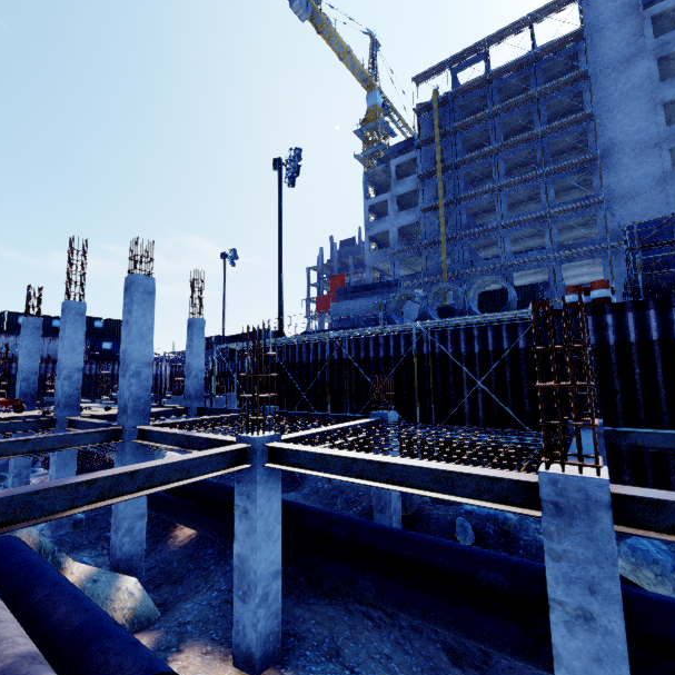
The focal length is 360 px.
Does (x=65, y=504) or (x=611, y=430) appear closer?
(x=65, y=504)

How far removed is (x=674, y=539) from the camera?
331 centimetres

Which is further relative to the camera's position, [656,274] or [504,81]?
[504,81]

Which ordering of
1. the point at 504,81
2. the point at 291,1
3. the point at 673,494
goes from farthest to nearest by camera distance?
the point at 291,1, the point at 504,81, the point at 673,494

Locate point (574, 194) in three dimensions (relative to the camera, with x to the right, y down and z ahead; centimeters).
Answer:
(2437, -1479, 3695)

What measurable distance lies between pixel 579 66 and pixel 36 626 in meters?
48.5

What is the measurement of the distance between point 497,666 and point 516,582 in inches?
131

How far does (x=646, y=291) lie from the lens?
1134 centimetres

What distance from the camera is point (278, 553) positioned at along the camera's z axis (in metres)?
6.55

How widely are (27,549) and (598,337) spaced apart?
15857 mm

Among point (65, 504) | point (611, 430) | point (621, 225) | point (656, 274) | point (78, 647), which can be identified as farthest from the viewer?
point (621, 225)

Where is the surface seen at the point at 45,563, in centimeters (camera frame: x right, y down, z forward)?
(-563, 434, 678)

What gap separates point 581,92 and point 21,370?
47992mm

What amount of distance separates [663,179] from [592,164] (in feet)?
17.4

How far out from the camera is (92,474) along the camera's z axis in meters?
4.56

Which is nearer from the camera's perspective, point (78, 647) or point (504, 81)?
point (78, 647)

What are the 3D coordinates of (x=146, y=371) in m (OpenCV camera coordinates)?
(-5.29, 0.95, 9.76)

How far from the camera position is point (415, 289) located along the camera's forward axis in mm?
40797

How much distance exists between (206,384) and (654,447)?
48736 mm

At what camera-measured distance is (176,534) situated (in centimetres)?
1309

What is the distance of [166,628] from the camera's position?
7.65 m

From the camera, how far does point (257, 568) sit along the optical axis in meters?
6.14

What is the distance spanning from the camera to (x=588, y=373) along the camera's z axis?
3.70m
